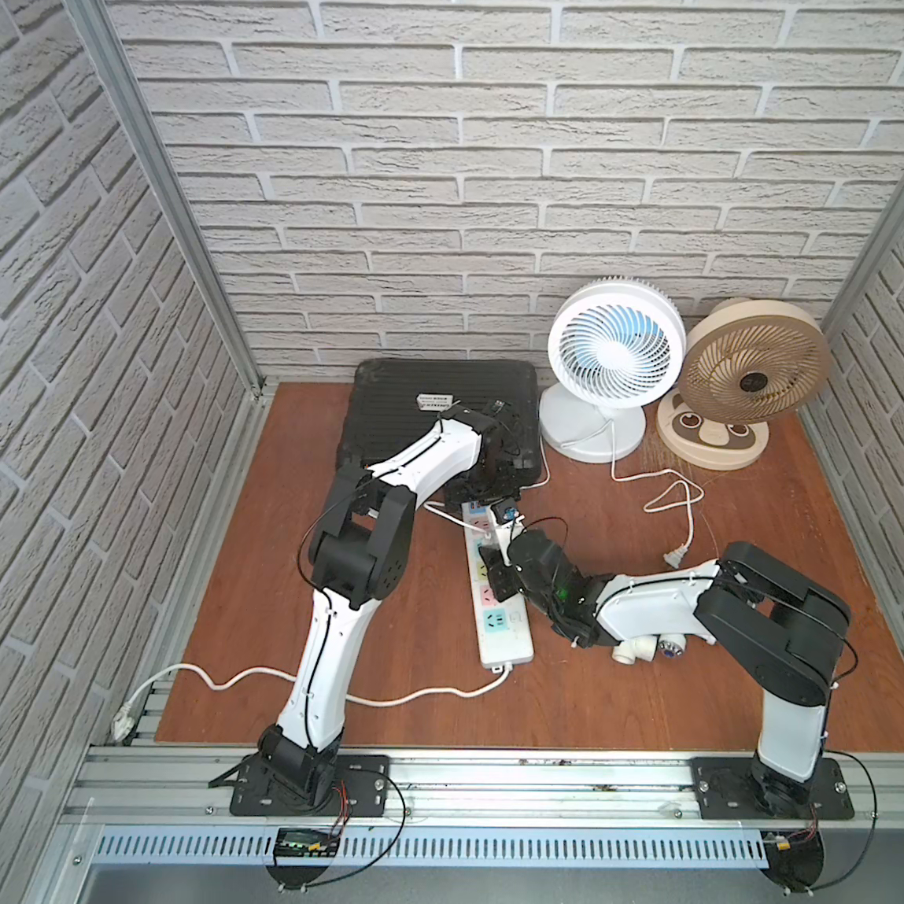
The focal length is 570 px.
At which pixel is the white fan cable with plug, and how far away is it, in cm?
(676, 560), 94.3 cm
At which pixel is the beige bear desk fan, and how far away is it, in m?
(749, 365), 0.920 m
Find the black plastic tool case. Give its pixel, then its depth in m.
(390, 400), 1.088 m
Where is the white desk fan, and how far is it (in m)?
(614, 358), 0.938 m
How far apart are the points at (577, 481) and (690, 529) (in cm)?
22.8
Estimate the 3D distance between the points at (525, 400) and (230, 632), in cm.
63.7
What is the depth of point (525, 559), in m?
0.710
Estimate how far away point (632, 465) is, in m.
1.098
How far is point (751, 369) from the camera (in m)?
0.923
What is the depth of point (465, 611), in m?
0.897
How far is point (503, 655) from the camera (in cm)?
84.7
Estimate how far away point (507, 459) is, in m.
1.015
